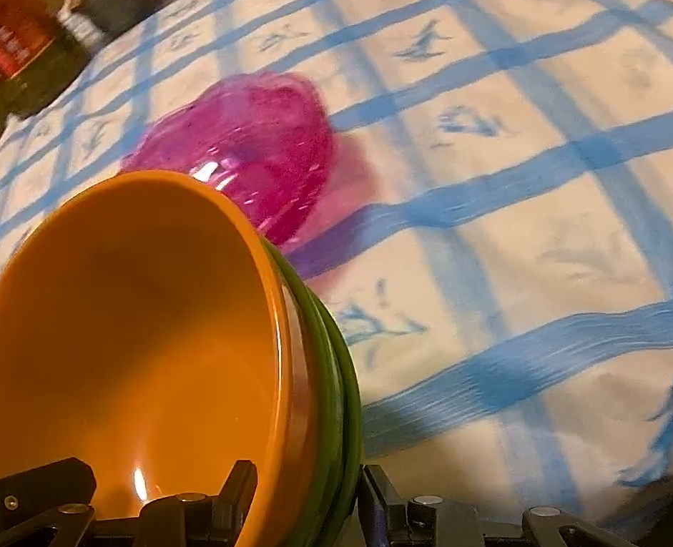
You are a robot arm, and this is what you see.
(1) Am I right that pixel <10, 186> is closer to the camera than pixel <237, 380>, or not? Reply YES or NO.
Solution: NO.
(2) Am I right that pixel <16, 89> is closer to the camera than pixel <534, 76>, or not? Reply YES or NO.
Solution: NO.
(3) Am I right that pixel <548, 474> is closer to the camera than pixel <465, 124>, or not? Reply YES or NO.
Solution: YES.
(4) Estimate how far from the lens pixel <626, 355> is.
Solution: 20.8 centimeters.
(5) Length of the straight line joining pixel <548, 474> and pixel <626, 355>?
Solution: 6.2 centimeters.
